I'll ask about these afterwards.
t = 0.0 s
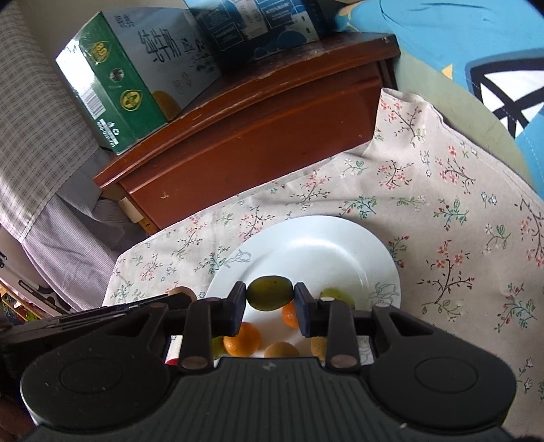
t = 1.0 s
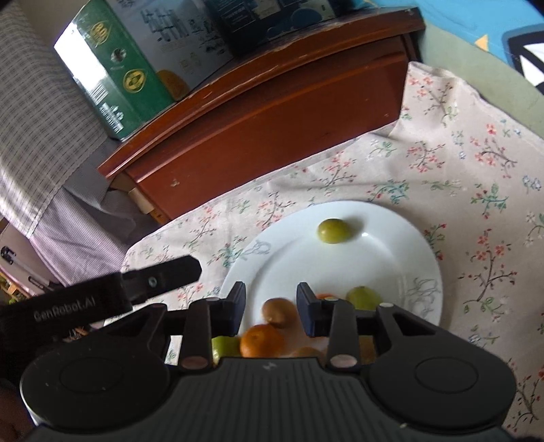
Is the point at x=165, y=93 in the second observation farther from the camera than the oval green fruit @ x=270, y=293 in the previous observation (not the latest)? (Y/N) Y
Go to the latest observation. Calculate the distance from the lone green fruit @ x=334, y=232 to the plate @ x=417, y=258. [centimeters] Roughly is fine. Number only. 8
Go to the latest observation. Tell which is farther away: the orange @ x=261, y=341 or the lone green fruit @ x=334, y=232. lone green fruit
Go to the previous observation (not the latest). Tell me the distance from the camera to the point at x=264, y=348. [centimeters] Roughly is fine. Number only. 22
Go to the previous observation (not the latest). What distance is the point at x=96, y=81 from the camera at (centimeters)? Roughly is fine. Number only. 24
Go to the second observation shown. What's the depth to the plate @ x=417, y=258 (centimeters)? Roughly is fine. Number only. 18
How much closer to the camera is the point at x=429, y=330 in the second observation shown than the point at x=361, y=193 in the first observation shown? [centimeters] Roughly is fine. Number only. 24
